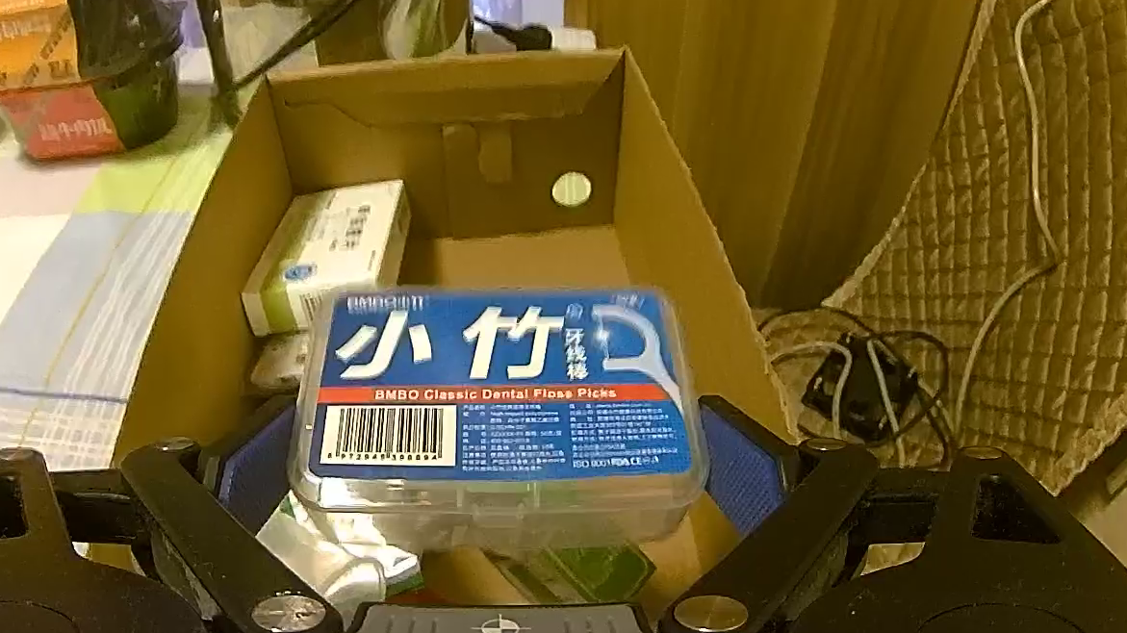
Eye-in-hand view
To move the quilted chair at 1078,195 onto the spot where the blue label at 501,395 is, which way and how far in camera left/right, up/down and forward/back? (in centimetres) Count right and down and forward as positive.
(-50.4, 6.2, -35.7)
The blue label remains still. In the picture, must the white carton at 327,251 travel down or up to get to it?
down
Please say whether the white carton at 327,251 appears left or right of the blue label in the photo.
left
Versus the white carton at 327,251, is the blue label closer or farther in camera depth?
closer
